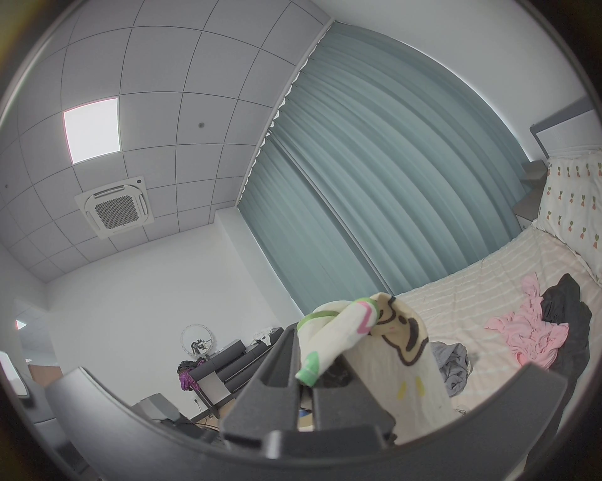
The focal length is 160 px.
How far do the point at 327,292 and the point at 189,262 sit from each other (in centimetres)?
236.6

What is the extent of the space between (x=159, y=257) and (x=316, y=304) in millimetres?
2781

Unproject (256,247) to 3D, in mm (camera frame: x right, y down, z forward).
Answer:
(-820, 136, 2914)

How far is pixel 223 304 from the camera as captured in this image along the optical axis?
241.7 cm

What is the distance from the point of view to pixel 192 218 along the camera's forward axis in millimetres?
2641

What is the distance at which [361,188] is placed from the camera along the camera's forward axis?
1.429 metres

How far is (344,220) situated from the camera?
1651mm

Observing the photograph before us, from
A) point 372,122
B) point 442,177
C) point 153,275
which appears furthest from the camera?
point 153,275

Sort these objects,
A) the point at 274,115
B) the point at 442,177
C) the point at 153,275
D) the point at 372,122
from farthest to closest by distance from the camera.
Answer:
the point at 153,275 → the point at 274,115 → the point at 372,122 → the point at 442,177

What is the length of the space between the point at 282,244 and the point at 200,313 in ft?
5.669

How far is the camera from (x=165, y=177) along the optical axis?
163.2 centimetres

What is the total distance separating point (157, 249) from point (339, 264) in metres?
3.039

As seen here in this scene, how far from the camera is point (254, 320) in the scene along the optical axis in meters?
2.502

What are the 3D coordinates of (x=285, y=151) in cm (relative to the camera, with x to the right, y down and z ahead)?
(-19.0, -113.5, 190.0)

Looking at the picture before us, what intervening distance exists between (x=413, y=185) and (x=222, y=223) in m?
2.937

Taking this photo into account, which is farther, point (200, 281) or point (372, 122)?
point (200, 281)

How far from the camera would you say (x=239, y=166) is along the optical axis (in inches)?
91.80

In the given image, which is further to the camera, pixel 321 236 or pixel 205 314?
pixel 205 314

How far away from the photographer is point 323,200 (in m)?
1.770

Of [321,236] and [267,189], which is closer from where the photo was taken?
[321,236]

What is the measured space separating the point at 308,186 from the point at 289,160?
0.442 metres

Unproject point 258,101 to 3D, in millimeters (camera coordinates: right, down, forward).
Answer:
(-515, -1675, 1556)

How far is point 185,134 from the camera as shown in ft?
4.502
